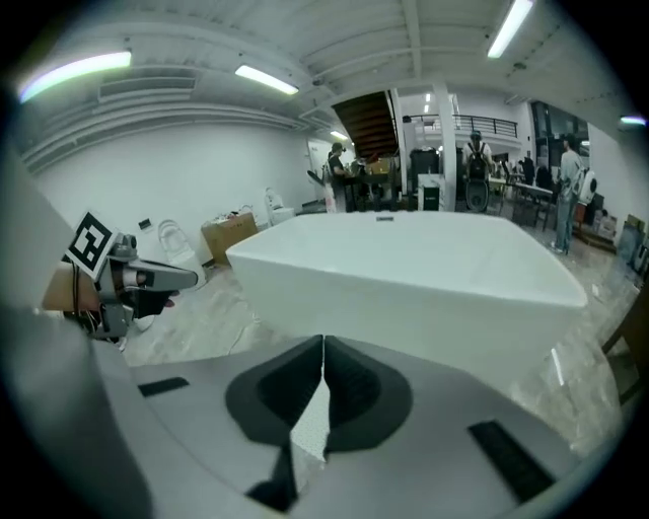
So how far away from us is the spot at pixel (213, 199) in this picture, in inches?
Roughly 89.2 inches
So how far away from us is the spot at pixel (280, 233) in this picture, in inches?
Roughly 42.4 inches
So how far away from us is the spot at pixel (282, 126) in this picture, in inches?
Roughly 122.1 inches
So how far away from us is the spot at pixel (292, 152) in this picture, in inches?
Roughly 147.6 inches
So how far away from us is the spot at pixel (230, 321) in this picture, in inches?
Roughly 42.6 inches
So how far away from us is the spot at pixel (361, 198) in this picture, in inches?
Roughly 129.2 inches
